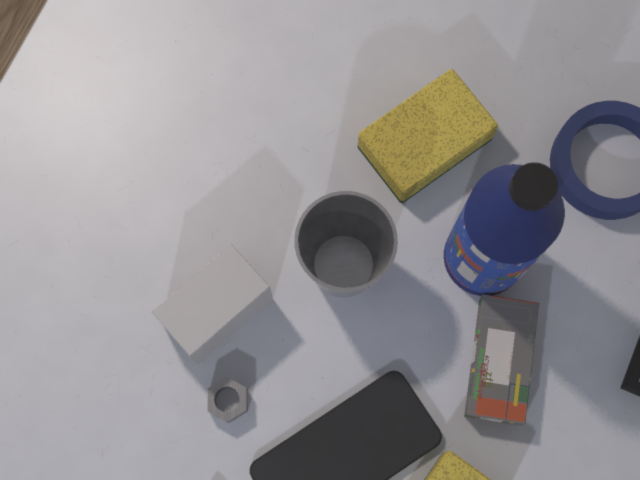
Question: Find the real distance, not the image one, between the bottle at [504, 228] and the nut at [217, 390]. Answer in cm.
Answer: 28.4 centimeters

Question: Is the gap between the camera and the nut at [217, 390] smaller than 40 centimeters? True or false?
Answer: False

Question: Please tell me the depth of point [413, 426] as seen from the camera. Answer in cm.
Answer: 86.0 centimeters

